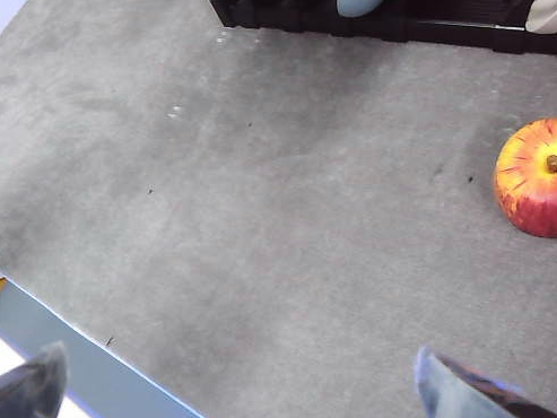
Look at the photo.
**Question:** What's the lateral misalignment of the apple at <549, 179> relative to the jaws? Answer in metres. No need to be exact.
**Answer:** Estimate: 0.18 m to the right.

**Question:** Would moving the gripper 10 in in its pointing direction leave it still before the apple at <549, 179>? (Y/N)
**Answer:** N

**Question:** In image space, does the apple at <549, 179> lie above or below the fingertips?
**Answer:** The apple at <549, 179> appears above the fingertips in the 2D image.

